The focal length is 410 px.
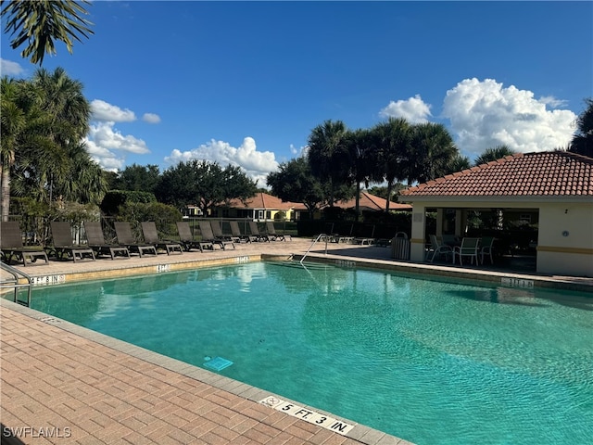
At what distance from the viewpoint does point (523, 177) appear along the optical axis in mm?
14281

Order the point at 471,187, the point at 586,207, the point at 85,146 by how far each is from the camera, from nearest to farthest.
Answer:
1. the point at 586,207
2. the point at 471,187
3. the point at 85,146

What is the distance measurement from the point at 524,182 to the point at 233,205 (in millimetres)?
47038

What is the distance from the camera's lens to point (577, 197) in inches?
475

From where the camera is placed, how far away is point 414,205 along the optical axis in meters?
15.4

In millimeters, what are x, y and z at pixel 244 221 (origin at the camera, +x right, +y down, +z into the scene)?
(-2978, -79, 23438)

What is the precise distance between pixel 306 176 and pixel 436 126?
2302cm

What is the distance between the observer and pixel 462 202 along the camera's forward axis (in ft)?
46.8

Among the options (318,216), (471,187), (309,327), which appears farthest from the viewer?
(318,216)

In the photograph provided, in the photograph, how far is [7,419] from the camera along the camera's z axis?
120 inches

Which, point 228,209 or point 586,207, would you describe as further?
point 228,209

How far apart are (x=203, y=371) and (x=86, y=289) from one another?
714cm

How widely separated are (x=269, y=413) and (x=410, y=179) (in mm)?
27601

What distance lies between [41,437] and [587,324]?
28.7 ft

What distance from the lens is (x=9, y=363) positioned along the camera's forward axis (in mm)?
4223

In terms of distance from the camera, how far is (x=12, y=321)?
19.2 feet

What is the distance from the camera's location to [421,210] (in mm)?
15250

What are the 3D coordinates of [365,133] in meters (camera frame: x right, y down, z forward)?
(5.09, -6.59, 30.38)

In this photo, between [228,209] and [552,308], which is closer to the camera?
[552,308]

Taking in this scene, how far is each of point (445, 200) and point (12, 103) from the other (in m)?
17.3

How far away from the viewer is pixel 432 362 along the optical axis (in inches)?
224

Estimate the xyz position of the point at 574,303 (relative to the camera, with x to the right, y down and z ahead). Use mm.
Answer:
(6461, 1888, 9594)

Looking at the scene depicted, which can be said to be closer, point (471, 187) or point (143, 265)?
point (143, 265)
